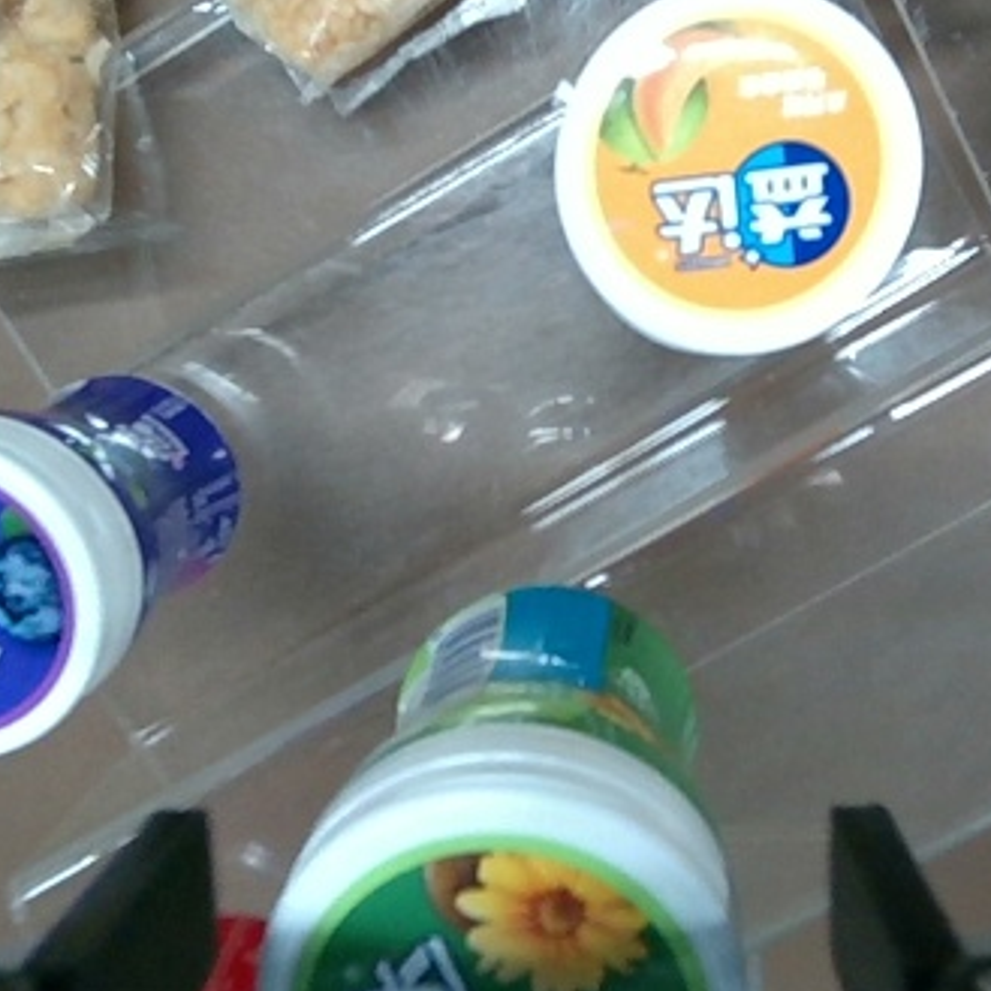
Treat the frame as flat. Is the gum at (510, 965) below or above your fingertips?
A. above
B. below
B. below
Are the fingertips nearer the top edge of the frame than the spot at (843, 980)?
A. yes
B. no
A. yes
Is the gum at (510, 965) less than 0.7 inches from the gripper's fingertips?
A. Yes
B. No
B. No
